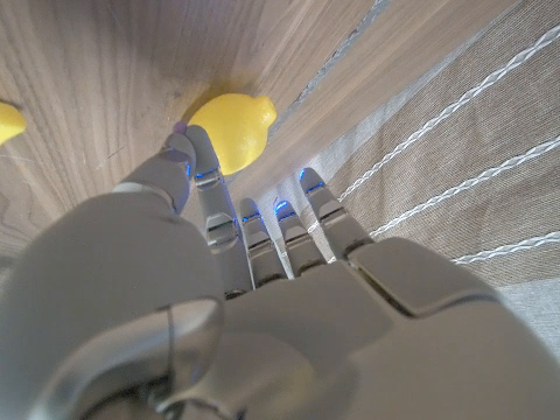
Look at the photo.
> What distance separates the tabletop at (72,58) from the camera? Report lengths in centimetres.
About 12.2 centimetres.
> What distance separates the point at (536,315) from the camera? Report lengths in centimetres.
About 41.0 centimetres.
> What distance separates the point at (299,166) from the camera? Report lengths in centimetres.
About 65.3 centimetres.
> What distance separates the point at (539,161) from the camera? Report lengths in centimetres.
About 36.0 centimetres.
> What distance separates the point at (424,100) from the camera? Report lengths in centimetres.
About 43.8 centimetres.
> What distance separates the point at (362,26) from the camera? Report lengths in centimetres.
About 22.1 centimetres.
